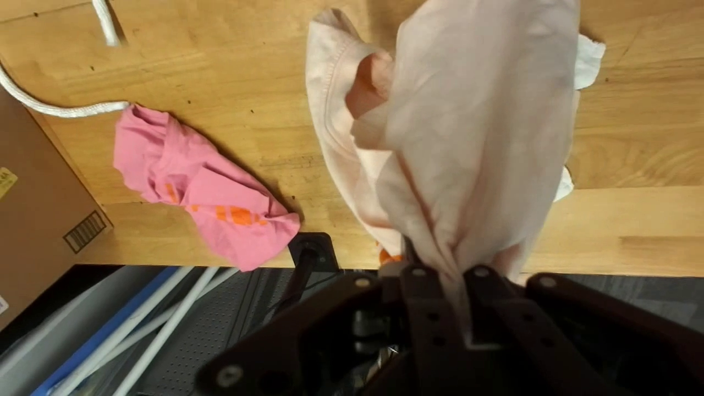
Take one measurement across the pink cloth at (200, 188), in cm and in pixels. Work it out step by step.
Real span ≈ 30.9 cm
Opposite edges: (116, 124), (281, 250)
Span in pixels = sqrt((281 - 116)^2 + (250 - 124)^2) = 208 px
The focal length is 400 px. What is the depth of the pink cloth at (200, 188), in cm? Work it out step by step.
Distance = focal length * real span / span in pixels = 400 * 30.9 / 208 = 59.4 cm
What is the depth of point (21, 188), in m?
0.608
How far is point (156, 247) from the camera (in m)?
0.763
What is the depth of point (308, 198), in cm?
61.6
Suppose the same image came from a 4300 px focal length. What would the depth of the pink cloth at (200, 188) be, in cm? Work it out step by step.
Distance = focal length * real span / span in pixels = 4300 * 30.9 / 208 = 638.8 cm
